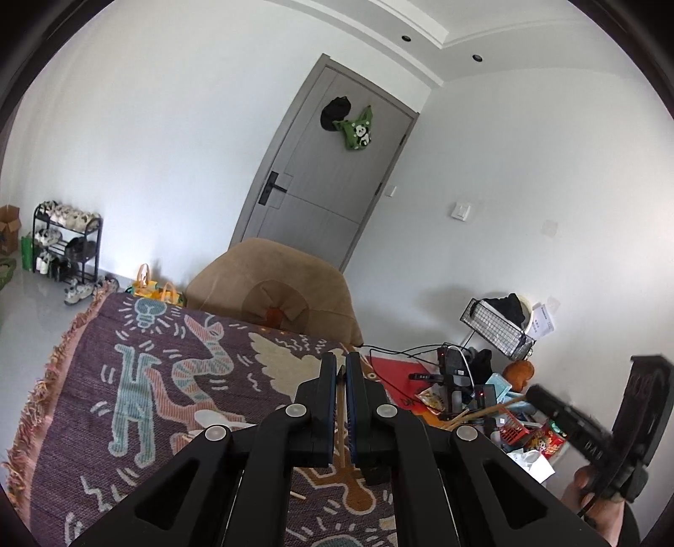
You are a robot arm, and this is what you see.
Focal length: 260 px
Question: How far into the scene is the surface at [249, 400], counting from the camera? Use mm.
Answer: 407 mm.

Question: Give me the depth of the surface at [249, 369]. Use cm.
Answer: 47.9 cm.

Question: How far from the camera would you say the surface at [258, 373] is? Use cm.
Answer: 48.4 cm.

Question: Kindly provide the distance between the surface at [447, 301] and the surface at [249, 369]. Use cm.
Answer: 92.9 cm.

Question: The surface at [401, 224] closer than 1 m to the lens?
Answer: No.

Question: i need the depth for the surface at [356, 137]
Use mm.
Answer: 1489 mm.

